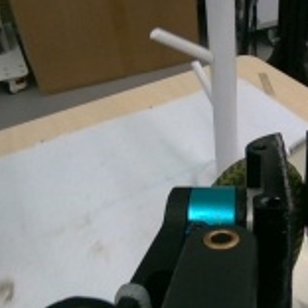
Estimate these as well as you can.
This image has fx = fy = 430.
Need depth of the white branched post @ (224,38) from the camera. Use inches. Leave out the unit. 11.9
does pixel (52,117) sit closer to the lens than pixel (253,249) does
Answer yes or no. no
Tell me the distance between the camera and pixel (151,196). Use inches. Leave out the unit. 16.1
Could you estimate how far pixel (91,255) is from the camera? Use inches. Leave out the unit. 14.3
Which has the larger distance to the camera, pixel (58,64) or pixel (304,70)? pixel (58,64)
What is the depth value of pixel (190,164)? Use inches. Leave out the unit. 17.2
For the log: distance between the white branched post @ (224,38) and pixel (91,255)? Use inches. Leave out the unit. 7.9
